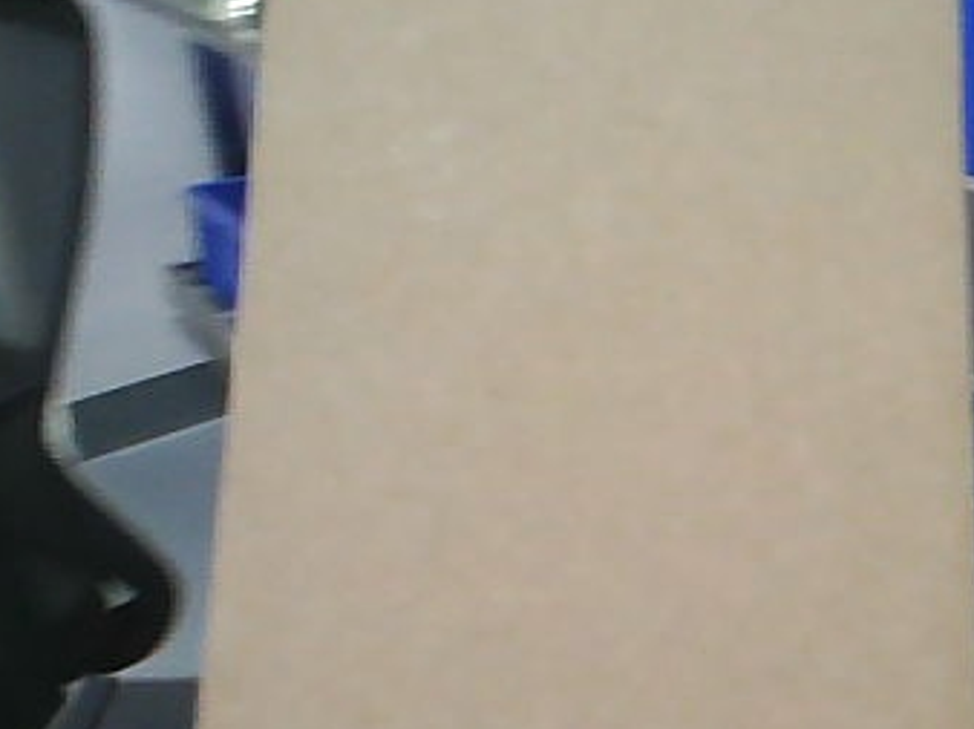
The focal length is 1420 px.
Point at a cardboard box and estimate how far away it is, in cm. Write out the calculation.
Position in the image: (597, 456)
Edge pixels: (231, 423), (972, 423)
Size in pixels = 972 − 231 = 741 px
Real size ≈ 4.4 cm
Distance = focal length × real size / size in pixels = 1420 × 4.4 / 741 = 8.4 cm
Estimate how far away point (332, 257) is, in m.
0.09
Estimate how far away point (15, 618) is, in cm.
135.0
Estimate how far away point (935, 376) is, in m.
0.09
